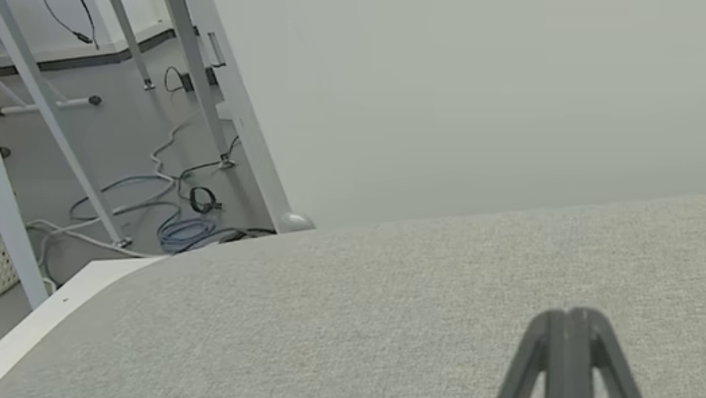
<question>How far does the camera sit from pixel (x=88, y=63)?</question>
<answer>293.2 cm</answer>
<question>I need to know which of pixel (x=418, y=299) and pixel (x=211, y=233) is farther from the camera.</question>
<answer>pixel (x=211, y=233)</answer>
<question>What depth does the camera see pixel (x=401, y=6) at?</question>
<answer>68.2 cm</answer>
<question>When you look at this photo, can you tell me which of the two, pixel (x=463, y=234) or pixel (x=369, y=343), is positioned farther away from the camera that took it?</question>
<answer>pixel (x=463, y=234)</answer>
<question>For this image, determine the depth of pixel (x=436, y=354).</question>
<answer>33.7 cm</answer>
